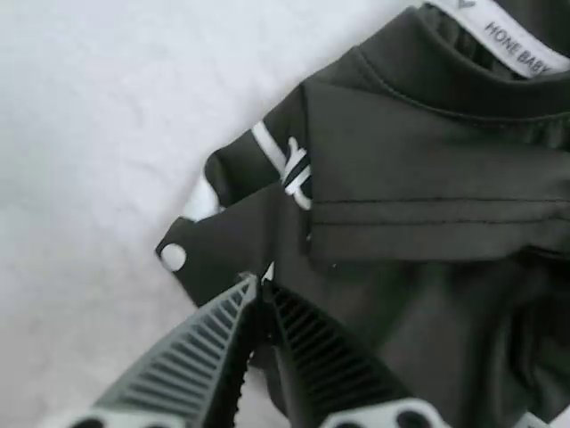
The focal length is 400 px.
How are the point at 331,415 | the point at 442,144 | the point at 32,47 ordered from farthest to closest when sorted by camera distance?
1. the point at 32,47
2. the point at 442,144
3. the point at 331,415

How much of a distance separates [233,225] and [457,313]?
93 millimetres

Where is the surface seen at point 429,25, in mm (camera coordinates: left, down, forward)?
(-49, -64, 137)

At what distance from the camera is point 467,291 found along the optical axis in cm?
15.6

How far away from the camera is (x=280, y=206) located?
0.499 feet

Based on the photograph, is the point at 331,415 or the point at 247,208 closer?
the point at 331,415

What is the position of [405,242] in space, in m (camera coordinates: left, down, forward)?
(-0.042, 0.010, 0.142)

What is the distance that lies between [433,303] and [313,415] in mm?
93

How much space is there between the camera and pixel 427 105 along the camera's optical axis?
144 millimetres

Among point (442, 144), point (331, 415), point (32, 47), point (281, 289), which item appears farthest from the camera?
point (32, 47)

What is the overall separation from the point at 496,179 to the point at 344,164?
0.052m

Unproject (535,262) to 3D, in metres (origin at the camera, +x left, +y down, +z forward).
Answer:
(-0.094, 0.018, 0.152)

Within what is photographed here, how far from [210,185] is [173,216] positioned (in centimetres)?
2.6

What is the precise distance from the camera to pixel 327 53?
160 mm

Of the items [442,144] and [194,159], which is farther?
[194,159]

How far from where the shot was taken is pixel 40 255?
0.184 metres

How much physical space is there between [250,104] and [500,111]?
0.305 feet

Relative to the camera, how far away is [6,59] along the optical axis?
0.168 m

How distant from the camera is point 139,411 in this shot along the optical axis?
0.250ft

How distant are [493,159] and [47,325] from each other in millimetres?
205

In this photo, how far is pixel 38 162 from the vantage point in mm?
175

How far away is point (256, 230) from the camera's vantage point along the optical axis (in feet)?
0.508
